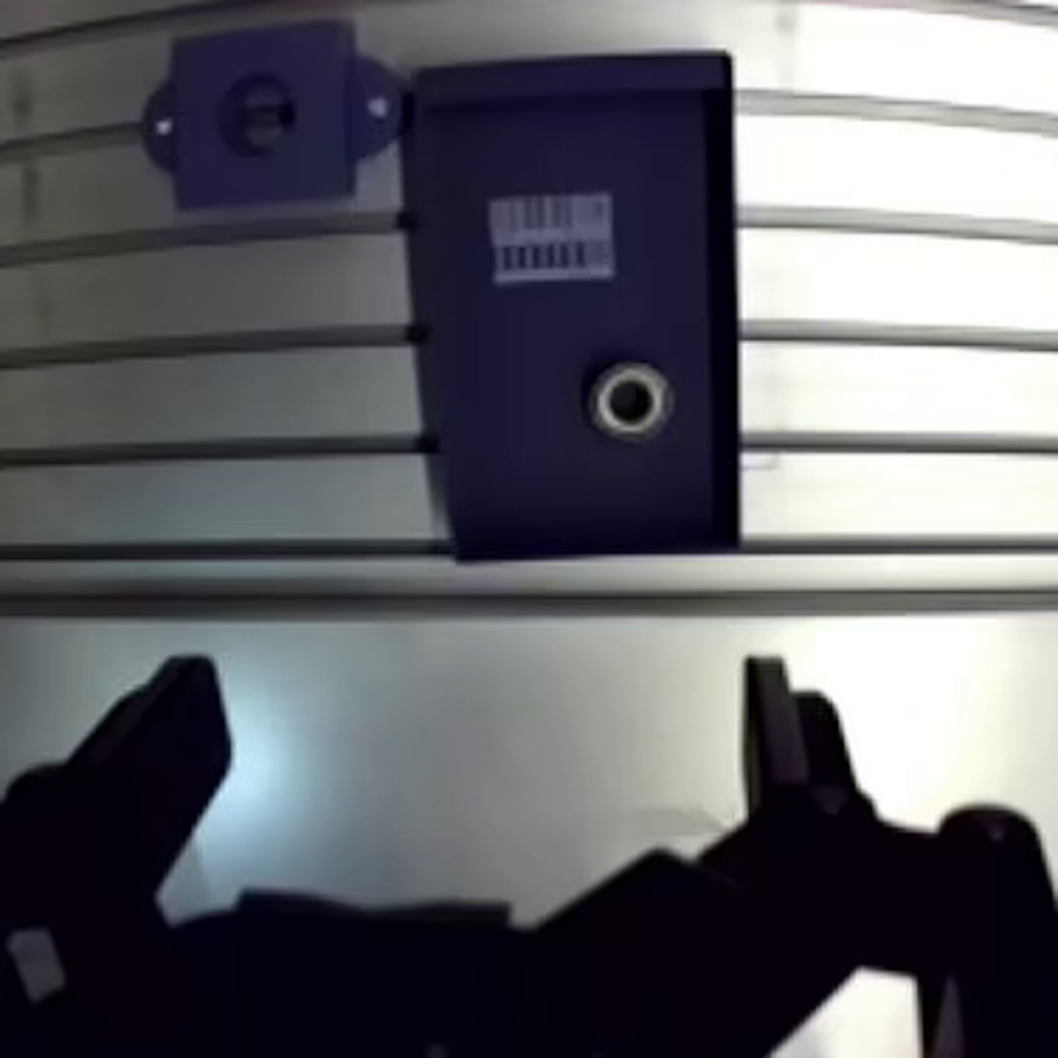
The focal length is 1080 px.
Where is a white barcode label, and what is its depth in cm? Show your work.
Location: (552, 229)
Edges: (494, 241), (612, 235)
Size in the image = sqrt((612 - 494)^2 + (241 - 235)^2) = 118 px
True size ≈ 4.9 cm
Distance from the camera = focal length * true size / size in the image = 1080 * 4.9 / 118 = 44.8 cm
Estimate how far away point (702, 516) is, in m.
0.483
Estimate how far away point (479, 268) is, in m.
0.437
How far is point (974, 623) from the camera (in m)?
0.508
